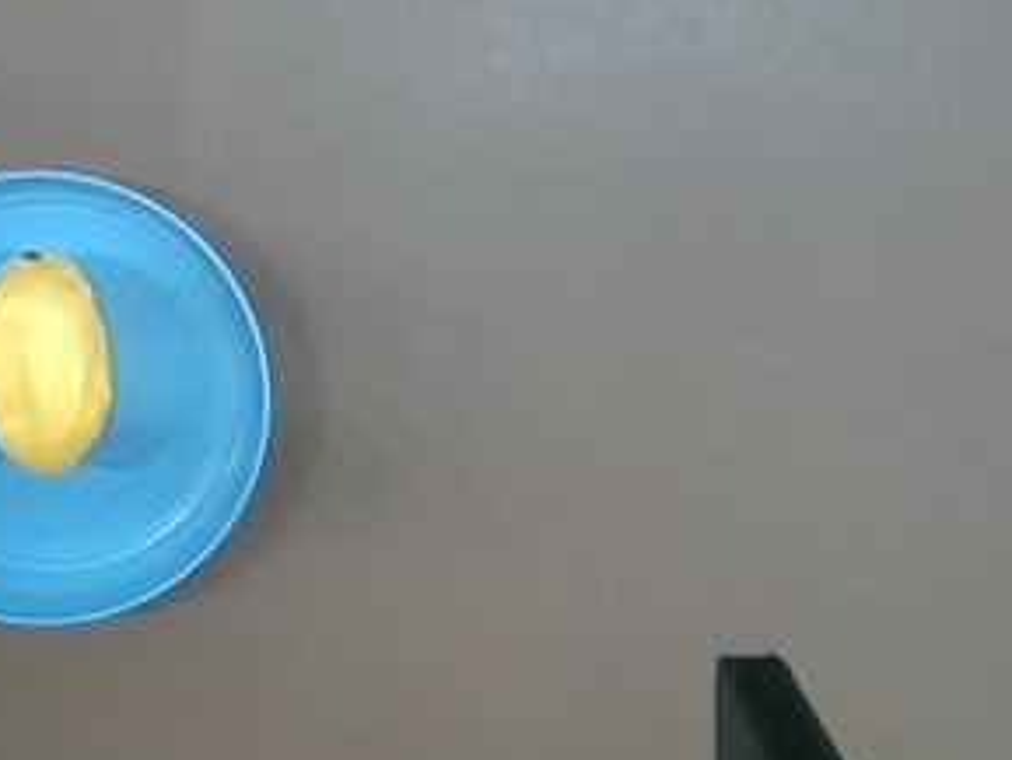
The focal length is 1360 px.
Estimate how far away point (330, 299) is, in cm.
60.4
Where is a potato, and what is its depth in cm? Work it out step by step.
Location: (40, 362)
Edges: (40, 253), (40, 471)
Size in the image = 471 − 253 = 218 px
Actual size ≈ 8.8 cm
Depth = focal length × actual size / size in the image = 1360 × 8.8 / 218 = 54.9 cm
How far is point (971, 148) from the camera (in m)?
0.609
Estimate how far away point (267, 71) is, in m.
0.597
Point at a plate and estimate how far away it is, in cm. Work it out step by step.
Location: (197, 401)
Edges: (40, 173), (40, 625)
Size in the image = 625 − 173 = 452 px
Actual size ≈ 19.7 cm
Depth = focal length × actual size / size in the image = 1360 × 19.7 / 452 = 59.3 cm
